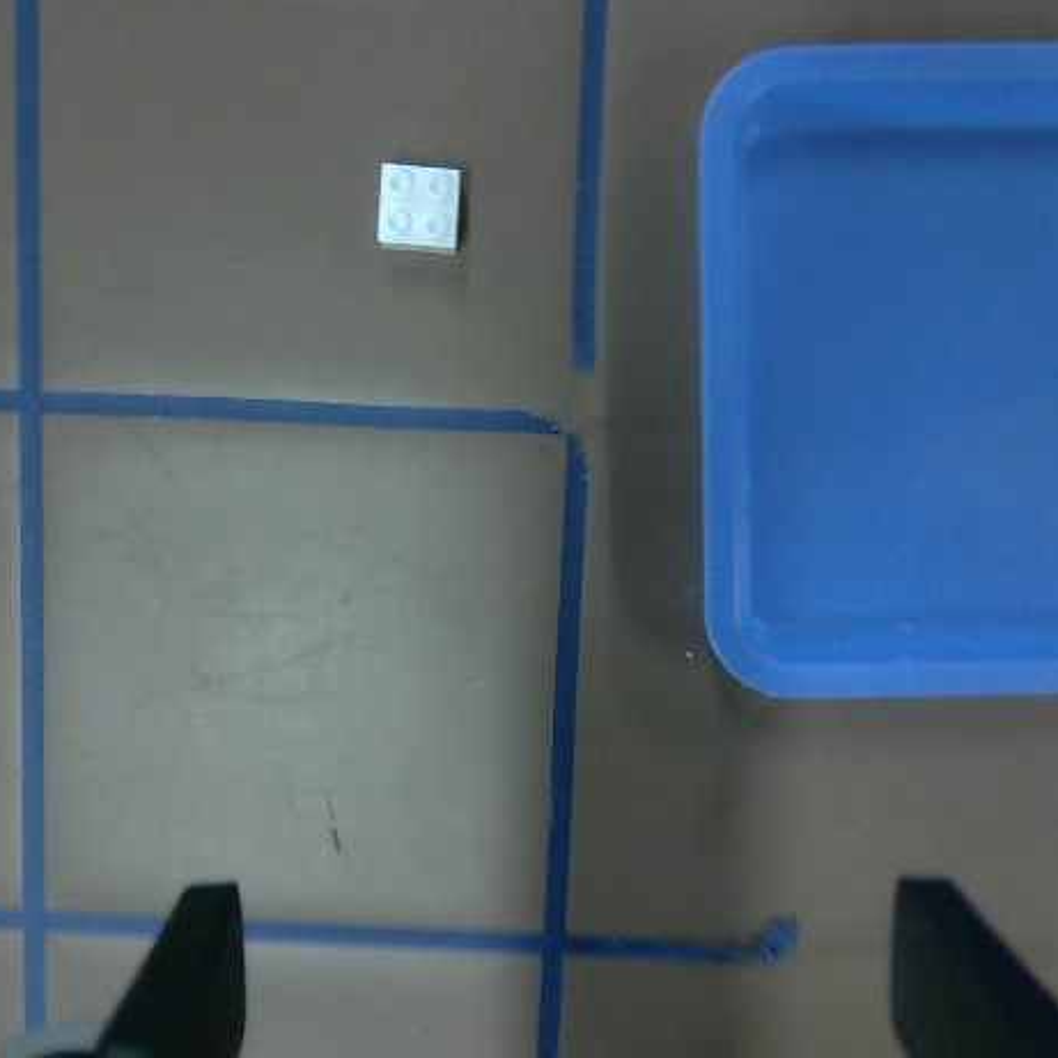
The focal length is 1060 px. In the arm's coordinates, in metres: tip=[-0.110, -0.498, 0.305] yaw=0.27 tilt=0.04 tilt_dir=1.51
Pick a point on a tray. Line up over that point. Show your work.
Tray: at (960, 237)
Spot straight below the gripper: (514, 589)
Offset right in the picture ≈ 0.194 m
Offset up in the picture ≈ 0.149 m
Picture right, in the arm's axes = (cos(yaw), sin(yaw)) = (cos(0.27), sin(0.27)) = (0.964, 0.267)
Picture up, in the arm's axes = (-sin(yaw), cos(yaw)) = (-0.267, 0.964)
Move = offset right × picture right + offset up × picture up = 0.194 × (0.964, 0.267) + 0.149 × (-0.267, 0.964) = (0.147, 0.195) m
Target = tip + move = (-0.110, -0.498) + (0.147, 0.195) = (0.037, -0.303) m
Length of the move = √(0.147² + 0.195²) = 0.244 m
Lined up already (within 0.02 m)? 0.244 ≥ 0.02, so no
